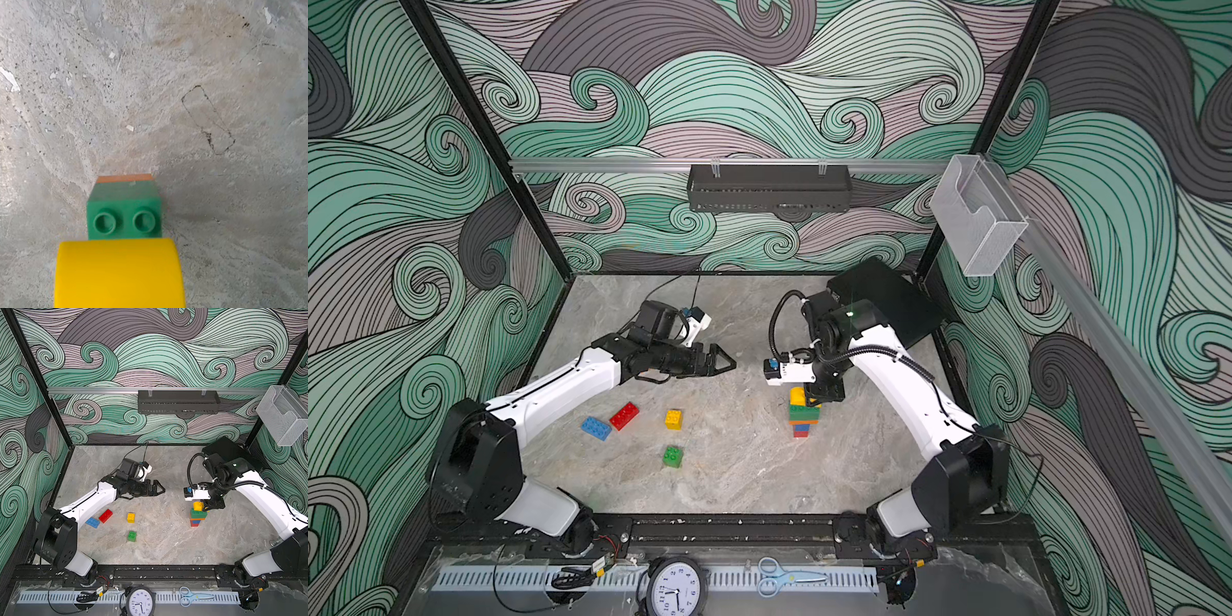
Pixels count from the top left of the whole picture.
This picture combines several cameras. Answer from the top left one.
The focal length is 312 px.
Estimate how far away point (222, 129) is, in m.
0.256
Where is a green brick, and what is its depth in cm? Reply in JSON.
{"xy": [123, 214], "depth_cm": 13.2}
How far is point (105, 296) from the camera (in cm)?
7.7
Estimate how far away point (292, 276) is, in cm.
27.9
